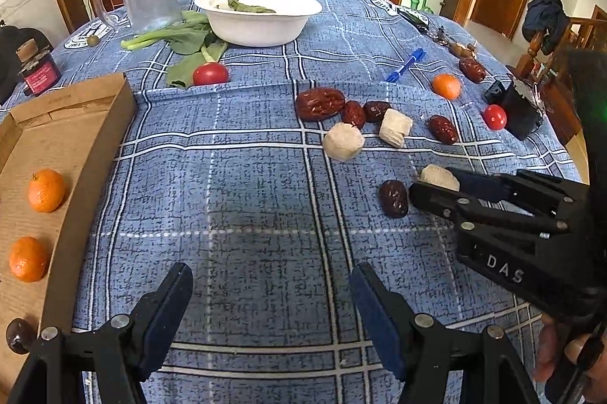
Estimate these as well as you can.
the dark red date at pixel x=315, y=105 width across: 2.6 centimeters
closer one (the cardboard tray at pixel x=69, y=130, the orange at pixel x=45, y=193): The orange
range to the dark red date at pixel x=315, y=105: 19.8 centimeters
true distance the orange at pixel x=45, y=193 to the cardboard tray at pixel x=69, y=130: 10.3 centimeters
